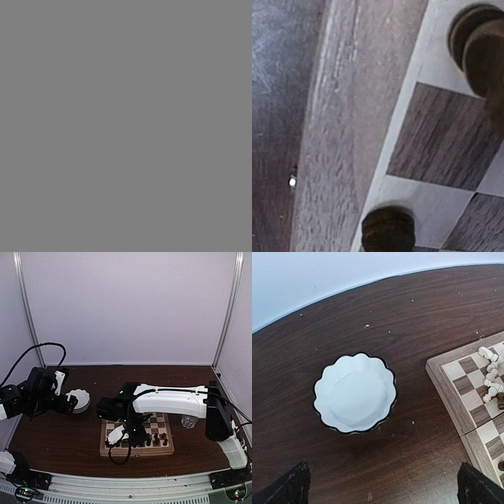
1. Estimate the distance between the camera and the board near <351, 108>.
Options: 15.3 centimeters | 4.4 centimeters | 8.2 centimeters | 28.5 centimeters
8.2 centimeters
2. Find the depth of pixel <437, 28>.
Options: 14.2 centimeters | 7.1 centimeters | 3.5 centimeters | 28.6 centimeters
7.1 centimeters
3. Give me the range from the camera to pixel <329, 47>.
Options: 32.2 centimeters | 7.4 centimeters | 3.5 centimeters | 15.4 centimeters
7.4 centimeters
4. What's the 3D distance pixel <415, 142> to pixel <474, 54>?
Options: 2.2 centimeters | 3.7 centimeters | 0.7 centimeters | 1.3 centimeters
3.7 centimeters
5. what is distance between pixel <438, 138> and the board near <351, 108>
Options: 2.5 centimeters | 4.7 centimeters | 1.3 centimeters | 0.7 centimeters
2.5 centimeters
6. How far is pixel <474, 54> from me, looking through this camera?
Options: 10.5 centimeters | 5.5 centimeters
5.5 centimeters
